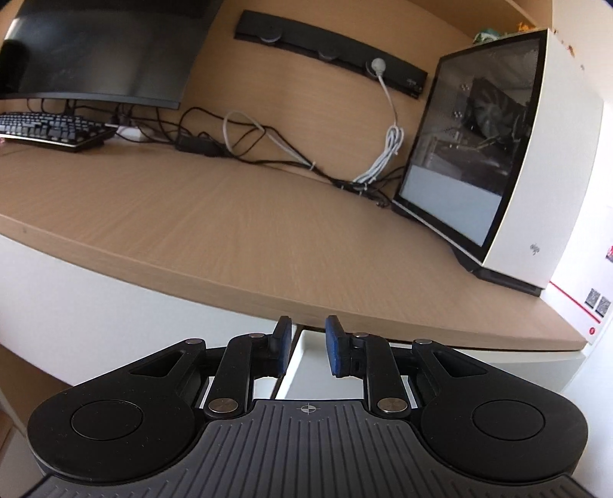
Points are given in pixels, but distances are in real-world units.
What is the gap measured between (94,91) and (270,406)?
0.695 metres

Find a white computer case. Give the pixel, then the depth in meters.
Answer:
(517, 153), 0.302 meters

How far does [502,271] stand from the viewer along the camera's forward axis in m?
0.355

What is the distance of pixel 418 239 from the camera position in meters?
0.444

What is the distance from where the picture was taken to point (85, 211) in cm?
18.2

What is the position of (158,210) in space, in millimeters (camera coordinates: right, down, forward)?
(-140, -40, 232)

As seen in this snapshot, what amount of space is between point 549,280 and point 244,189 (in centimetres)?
54.4

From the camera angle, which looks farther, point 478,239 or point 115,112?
point 115,112

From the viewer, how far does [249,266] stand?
0.199 m

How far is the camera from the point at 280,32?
1.634 feet

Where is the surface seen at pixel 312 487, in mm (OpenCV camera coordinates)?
(0, 41, 38)

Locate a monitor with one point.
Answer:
(95, 49)

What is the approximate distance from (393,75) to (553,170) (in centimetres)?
43.8

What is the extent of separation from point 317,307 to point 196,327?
3.22 inches

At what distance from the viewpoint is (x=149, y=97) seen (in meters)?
0.442

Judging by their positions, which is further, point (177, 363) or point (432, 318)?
point (432, 318)

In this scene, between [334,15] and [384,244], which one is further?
[334,15]

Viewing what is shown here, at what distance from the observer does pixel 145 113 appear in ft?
1.730

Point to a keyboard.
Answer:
[49, 130]

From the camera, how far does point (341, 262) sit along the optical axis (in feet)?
0.848
